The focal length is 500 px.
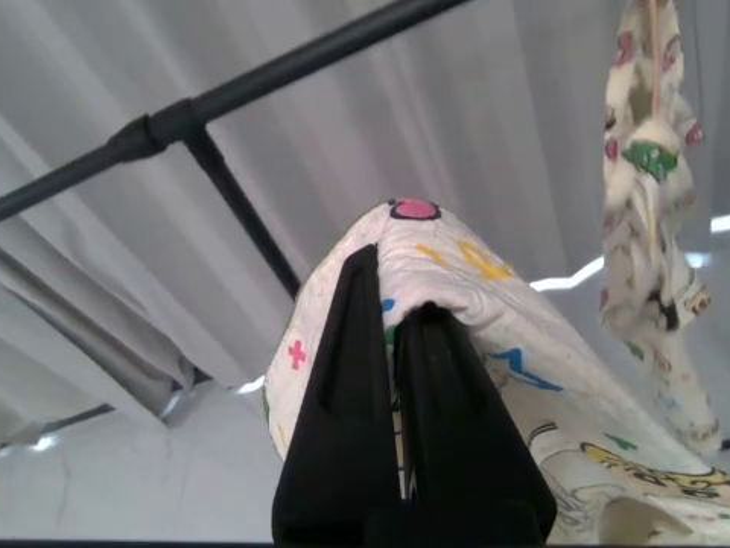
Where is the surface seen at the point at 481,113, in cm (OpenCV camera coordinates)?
(26.8, -37.1, 116.1)

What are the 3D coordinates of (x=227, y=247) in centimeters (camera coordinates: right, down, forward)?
(-38.1, -7.1, 134.2)

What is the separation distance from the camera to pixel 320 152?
1186mm

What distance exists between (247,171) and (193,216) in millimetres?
210

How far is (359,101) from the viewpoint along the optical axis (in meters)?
1.111

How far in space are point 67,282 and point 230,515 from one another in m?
0.825

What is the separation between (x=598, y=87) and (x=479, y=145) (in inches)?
11.01

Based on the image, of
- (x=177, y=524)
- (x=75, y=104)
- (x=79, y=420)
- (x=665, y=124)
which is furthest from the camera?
(x=79, y=420)

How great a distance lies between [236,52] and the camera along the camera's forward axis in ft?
3.276

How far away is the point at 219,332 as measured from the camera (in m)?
1.552

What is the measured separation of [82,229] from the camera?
1225 mm

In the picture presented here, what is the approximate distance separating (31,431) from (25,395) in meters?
0.280

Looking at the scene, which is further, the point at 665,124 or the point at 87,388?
the point at 87,388

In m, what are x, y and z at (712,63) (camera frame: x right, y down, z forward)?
(0.757, -0.460, 1.110)

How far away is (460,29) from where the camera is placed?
3.365 feet

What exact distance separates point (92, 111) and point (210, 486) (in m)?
1.124

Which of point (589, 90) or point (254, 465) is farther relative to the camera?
point (254, 465)

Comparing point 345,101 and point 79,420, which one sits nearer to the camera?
point 345,101

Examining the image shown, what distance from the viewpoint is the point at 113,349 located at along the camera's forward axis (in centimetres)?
157.3

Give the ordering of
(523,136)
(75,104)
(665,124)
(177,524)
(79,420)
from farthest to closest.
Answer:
1. (79,420)
2. (177,524)
3. (523,136)
4. (75,104)
5. (665,124)

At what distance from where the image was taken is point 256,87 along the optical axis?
1.372ft

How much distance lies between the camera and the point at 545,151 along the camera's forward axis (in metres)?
1.248

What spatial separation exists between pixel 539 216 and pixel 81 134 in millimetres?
1163
